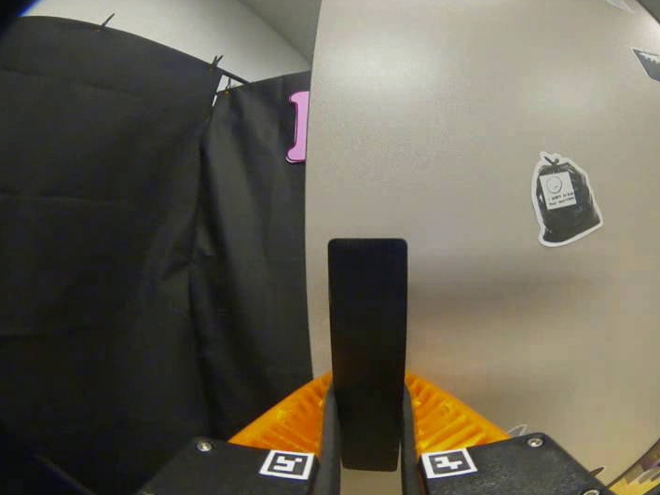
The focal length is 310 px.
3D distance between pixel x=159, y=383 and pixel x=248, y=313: 16.4 in
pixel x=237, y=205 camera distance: 39.0 in
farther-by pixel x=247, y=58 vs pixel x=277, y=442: 50.8 in
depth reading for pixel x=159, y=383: 30.2 in
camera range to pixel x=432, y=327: 5.5 in
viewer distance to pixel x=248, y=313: 36.2 in
